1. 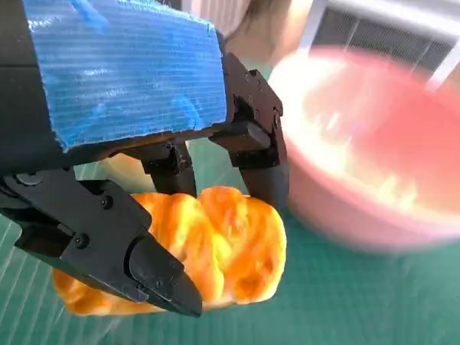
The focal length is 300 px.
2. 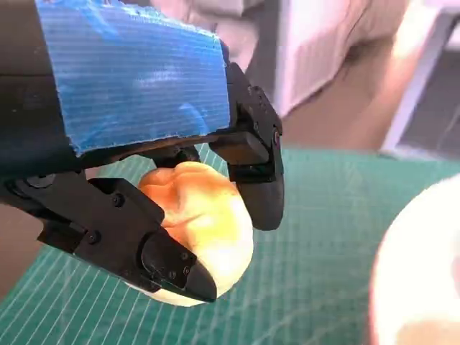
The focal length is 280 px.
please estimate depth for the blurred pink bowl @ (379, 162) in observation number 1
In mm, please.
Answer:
319
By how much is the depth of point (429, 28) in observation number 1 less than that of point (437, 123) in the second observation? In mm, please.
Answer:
238
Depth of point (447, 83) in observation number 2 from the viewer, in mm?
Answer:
1076
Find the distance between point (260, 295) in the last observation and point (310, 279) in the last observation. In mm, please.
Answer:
38
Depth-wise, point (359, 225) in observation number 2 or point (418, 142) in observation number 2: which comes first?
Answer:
point (359, 225) in observation number 2
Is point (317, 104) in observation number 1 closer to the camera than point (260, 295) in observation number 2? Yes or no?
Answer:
No
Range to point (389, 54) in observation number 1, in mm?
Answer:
1193
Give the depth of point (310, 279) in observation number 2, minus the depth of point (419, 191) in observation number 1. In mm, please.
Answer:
-72
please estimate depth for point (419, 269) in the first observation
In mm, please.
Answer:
257
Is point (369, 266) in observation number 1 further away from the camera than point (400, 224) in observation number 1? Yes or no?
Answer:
Yes
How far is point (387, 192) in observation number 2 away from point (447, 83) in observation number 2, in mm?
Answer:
1132
